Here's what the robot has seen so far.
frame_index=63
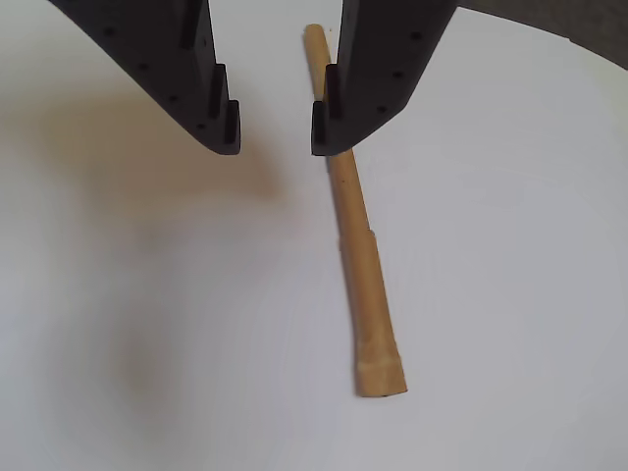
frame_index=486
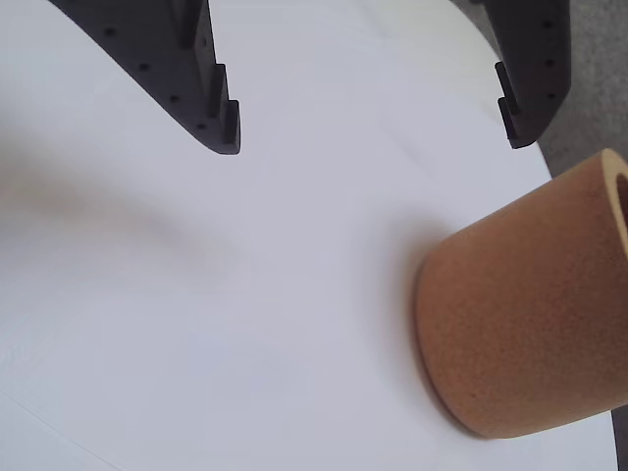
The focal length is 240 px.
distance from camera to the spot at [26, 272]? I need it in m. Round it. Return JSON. {"estimate_m": 0.12}
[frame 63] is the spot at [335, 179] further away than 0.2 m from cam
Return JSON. {"estimate": false}
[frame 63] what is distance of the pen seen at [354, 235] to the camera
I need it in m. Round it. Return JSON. {"estimate_m": 0.15}
